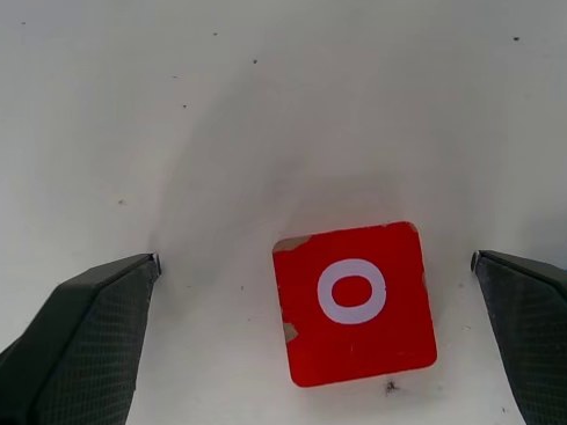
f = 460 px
The depth of point [307, 72] is 109 mm.
The vector from point [231, 22] to point [296, 176] has a length of 40 mm.
The z-distance from the camera to point [443, 302] is 104 mm.
The camera sees point [296, 176] at a depth of 107 mm.
